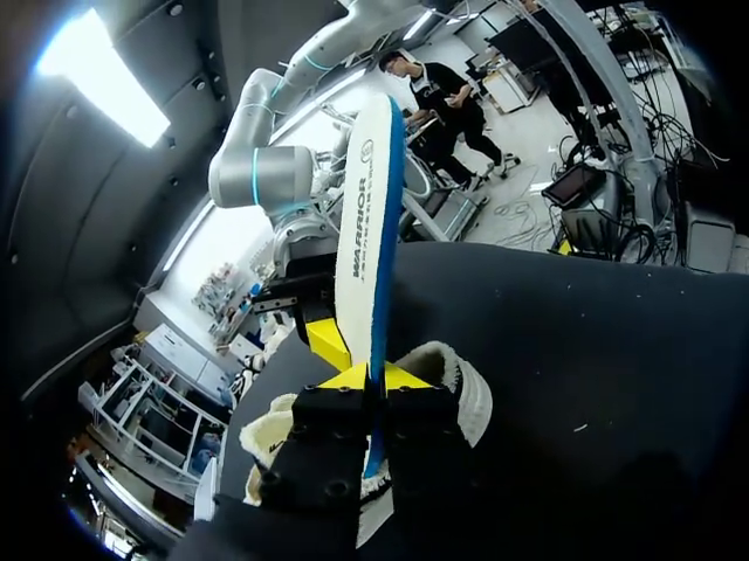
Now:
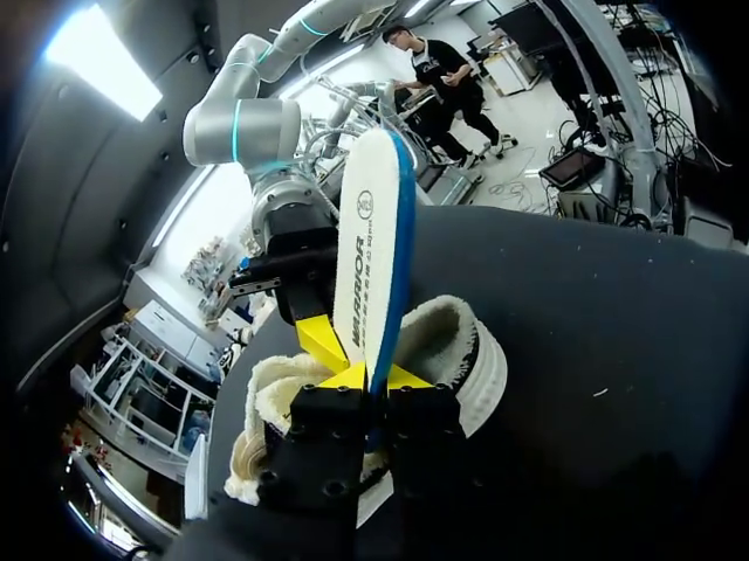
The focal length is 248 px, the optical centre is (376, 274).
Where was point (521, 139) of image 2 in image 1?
[523, 157]
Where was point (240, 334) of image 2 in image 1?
[252, 361]
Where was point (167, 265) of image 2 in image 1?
[178, 290]
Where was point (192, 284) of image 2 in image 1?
[203, 309]
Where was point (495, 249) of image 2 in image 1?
[491, 289]
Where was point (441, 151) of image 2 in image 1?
[446, 175]
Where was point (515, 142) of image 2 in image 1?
[518, 160]
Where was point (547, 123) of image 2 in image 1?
[547, 138]
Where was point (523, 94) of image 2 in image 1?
[523, 110]
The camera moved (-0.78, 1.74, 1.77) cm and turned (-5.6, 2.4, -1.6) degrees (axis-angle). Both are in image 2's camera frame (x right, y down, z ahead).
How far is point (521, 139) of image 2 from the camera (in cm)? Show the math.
Same point in image 1: (523, 157)
Lens distortion: too large to triangulate
Depth ≈ 172.4 cm
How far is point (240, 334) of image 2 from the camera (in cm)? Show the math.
Same point in image 1: (252, 361)
Lens distortion: too large to triangulate
Depth ≈ 124.8 cm
